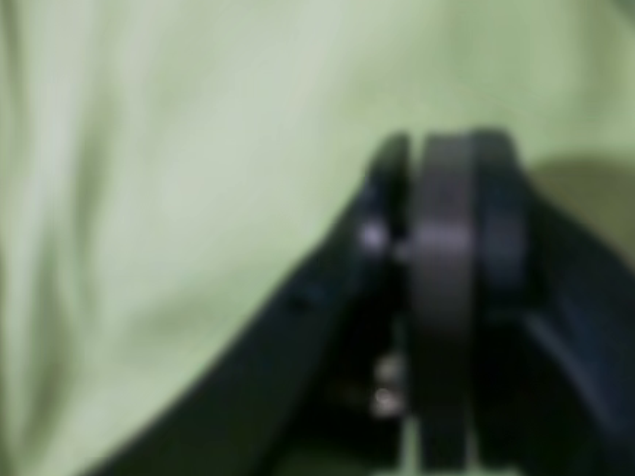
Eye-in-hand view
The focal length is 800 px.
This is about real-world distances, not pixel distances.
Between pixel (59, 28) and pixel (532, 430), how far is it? Somewhere around 16.5 centimeters.
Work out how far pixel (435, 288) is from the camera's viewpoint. That's 8.6 centimeters.
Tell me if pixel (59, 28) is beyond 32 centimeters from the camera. No.
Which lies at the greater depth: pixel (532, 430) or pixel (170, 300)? Pixel (170, 300).
